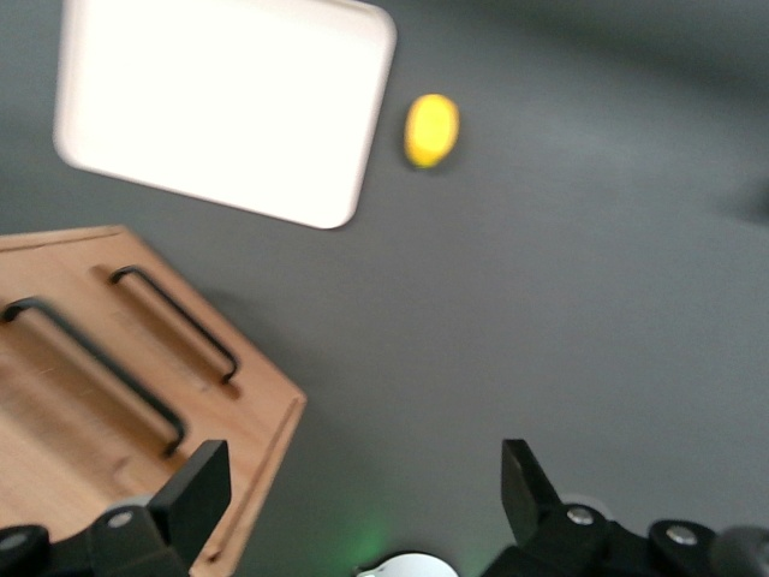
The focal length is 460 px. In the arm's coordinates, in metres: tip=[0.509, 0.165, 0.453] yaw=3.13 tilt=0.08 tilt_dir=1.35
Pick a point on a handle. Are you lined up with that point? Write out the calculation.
Handle: pixel (15, 309)
Going straight down, the gripper lands at: (390, 256)
Gap right in the picture ~ -0.278 m
Gap up in the picture ~ 0.005 m (as if seen from straight overhead; perspective puts the point's pixel below the landing spot)
Picture right, in the arm's axes = (cos(yaw), sin(yaw)) = (cos(3.13), sin(3.13)) = (-1.000, 0.012)
Picture up, in the arm's axes = (-sin(yaw), cos(yaw)) = (-0.012, -1.000)
Move = gap right * picture right + gap up * picture up = -0.278 * (-1.000, 0.012) + 0.005 * (-0.012, -1.000) = (0.278, -0.008) m
New position = tip + move = (0.509, 0.165) + (0.278, -0.008) = (0.787, 0.157) m
Length of the move = sqrt(0.278**2 + (-0.008)**2) = 0.278 m
Lined up (within 0.02 m)? 0.278 >= 0.02, so no
